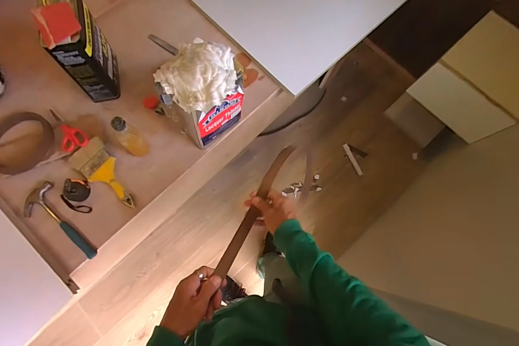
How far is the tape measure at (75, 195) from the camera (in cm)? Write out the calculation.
Opposite edges: (77, 179), (78, 212)
Actual size ~ 8.8 cm
Size in the image = sqrt((78 - 77)**2 + (212 - 179)**2) = 33 px
Focal length ~ 270 px
Distance = focal length * actual size / size in the image = 270 * 8.8 / 33 = 72.0 cm
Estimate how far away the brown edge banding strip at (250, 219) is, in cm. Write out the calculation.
Opposite edges: (288, 145), (219, 276)
Actual size ~ 29.8 cm
Size in the image = sqrt((288 - 219)**2 + (276 - 145)**2) = 148 px
Distance = focal length * actual size / size in the image = 270 * 29.8 / 148 = 54.4 cm
